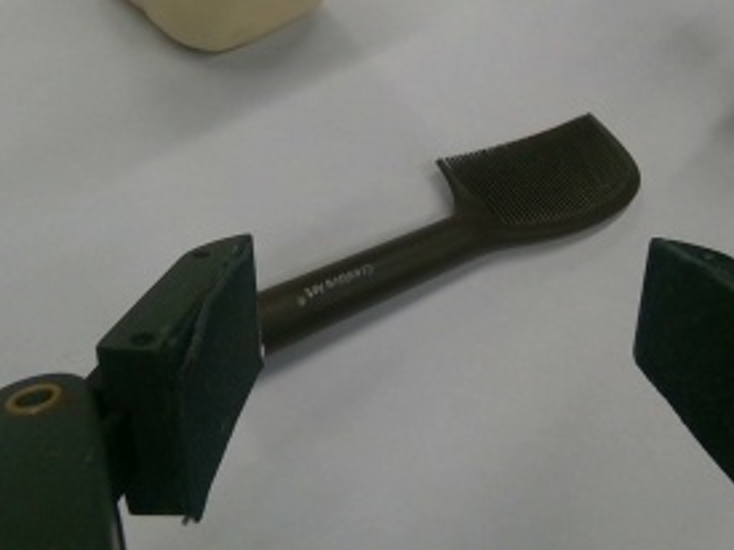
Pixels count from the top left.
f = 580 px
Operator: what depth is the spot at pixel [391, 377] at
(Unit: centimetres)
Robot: 19.4 centimetres
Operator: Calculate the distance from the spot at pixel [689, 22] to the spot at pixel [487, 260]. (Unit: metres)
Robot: 0.262 metres
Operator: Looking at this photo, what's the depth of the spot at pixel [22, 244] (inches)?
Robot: 7.2 inches
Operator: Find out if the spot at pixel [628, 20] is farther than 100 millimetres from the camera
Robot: yep
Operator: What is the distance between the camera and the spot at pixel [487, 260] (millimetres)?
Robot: 228 millimetres
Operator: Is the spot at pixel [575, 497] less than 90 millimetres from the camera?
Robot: nope
